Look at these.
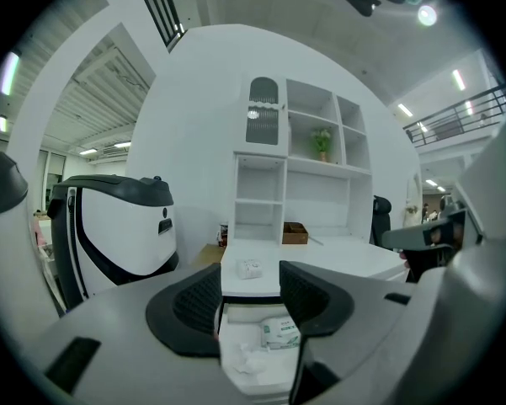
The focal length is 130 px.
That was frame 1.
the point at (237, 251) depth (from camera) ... 57.5 cm.
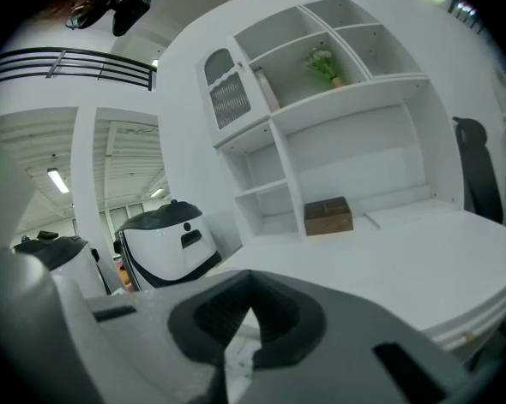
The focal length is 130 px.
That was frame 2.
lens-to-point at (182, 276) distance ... 57.3 cm.
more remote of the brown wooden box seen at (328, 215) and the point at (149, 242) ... The point at (149, 242).
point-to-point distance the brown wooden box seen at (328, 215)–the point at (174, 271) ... 77.0 cm.
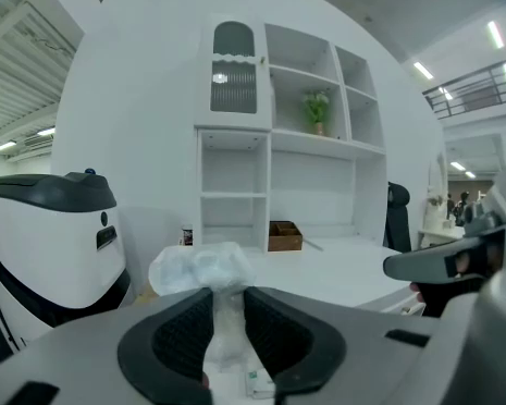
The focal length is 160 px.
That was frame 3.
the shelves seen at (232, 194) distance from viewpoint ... 59.9 cm.
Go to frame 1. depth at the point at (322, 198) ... 93.6 cm.
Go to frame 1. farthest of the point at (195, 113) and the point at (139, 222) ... The point at (195, 113).
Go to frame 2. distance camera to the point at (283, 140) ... 51.8 cm.
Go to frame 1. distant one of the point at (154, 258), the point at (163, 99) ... The point at (163, 99).
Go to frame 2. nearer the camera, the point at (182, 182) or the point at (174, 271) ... The point at (174, 271).
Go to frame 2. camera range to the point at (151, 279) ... 51.6 cm.
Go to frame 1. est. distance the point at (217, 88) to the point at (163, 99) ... 51.2 cm.
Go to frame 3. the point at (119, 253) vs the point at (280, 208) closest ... The point at (119, 253).
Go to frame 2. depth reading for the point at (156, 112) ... 121.8 cm.
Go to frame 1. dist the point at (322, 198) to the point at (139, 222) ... 113.8 cm.
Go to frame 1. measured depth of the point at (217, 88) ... 84.9 cm.
